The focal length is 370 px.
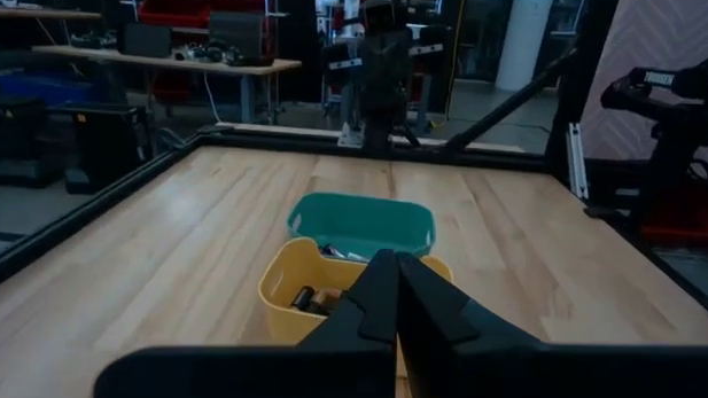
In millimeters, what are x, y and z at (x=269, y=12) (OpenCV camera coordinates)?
(-736, -1623, 3233)

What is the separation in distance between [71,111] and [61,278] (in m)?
2.241

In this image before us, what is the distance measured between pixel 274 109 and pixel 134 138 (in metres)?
1.329

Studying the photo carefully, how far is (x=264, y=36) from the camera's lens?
3.155m

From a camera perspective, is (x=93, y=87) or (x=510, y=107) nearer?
(x=510, y=107)

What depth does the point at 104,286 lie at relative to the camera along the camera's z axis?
36.6 centimetres

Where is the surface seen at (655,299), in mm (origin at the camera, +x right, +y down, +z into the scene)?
(330, 110, 395)

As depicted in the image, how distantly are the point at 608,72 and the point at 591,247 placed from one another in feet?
3.297

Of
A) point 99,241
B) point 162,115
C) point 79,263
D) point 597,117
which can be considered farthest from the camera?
point 162,115

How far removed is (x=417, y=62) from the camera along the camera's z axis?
555 mm

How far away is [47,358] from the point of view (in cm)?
28.7

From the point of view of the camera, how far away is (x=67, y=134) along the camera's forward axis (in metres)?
2.250

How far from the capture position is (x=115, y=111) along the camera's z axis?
2.119m

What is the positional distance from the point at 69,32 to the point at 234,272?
3.696m

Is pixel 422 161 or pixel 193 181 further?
pixel 422 161

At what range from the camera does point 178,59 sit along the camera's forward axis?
2586 mm

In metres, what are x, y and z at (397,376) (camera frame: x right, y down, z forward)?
(0.034, 0.140, 0.289)

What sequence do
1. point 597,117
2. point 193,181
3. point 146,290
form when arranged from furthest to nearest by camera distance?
point 597,117
point 193,181
point 146,290

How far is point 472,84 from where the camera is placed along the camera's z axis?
4.495 metres

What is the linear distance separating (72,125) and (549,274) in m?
2.609

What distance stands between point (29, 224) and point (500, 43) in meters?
4.549

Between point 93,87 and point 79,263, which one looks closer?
point 79,263

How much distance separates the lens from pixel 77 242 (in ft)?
1.408
